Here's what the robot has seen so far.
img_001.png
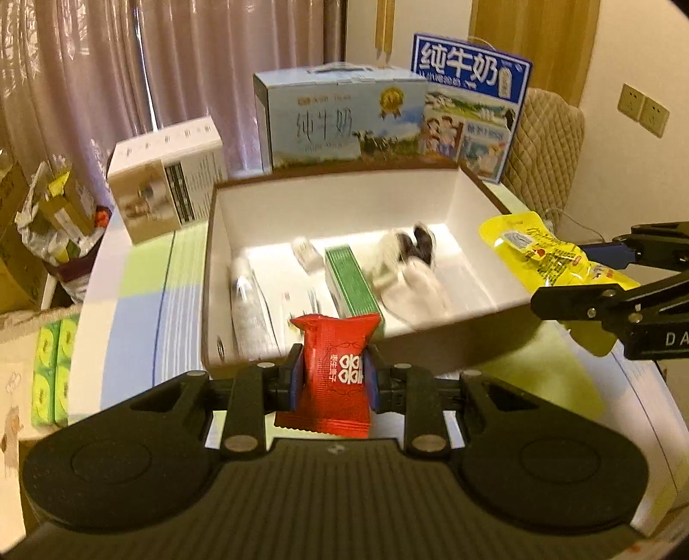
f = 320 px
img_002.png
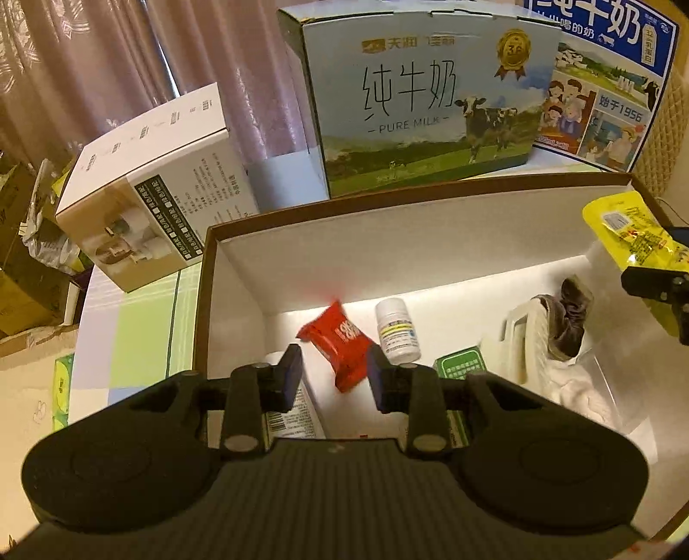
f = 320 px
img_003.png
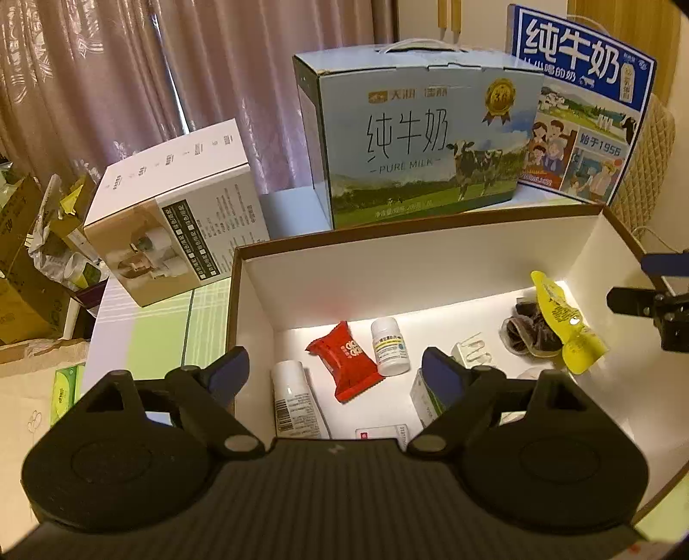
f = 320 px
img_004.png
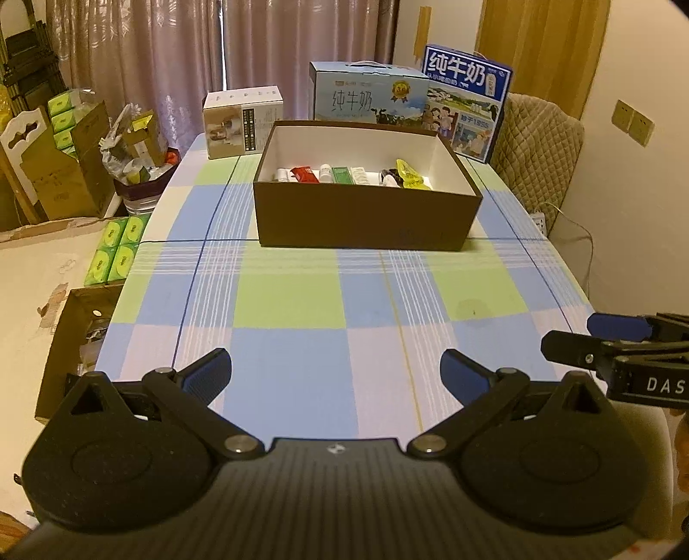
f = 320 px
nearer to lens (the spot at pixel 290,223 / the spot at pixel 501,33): The spot at pixel 290,223.
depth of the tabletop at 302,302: 17.4 in.
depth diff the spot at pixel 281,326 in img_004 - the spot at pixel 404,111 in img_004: -11.7 in.
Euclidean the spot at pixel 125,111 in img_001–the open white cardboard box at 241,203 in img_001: 46.7 in.
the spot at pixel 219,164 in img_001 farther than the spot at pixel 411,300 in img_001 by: 3.2 in.
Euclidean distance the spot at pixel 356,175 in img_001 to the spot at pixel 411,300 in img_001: 6.9 in.
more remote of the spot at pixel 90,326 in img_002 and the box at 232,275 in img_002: The spot at pixel 90,326 in img_002.
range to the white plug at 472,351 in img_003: 9.2 in.
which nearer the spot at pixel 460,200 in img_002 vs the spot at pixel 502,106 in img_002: The spot at pixel 460,200 in img_002.
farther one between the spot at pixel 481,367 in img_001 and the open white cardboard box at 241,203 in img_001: The open white cardboard box at 241,203 in img_001.
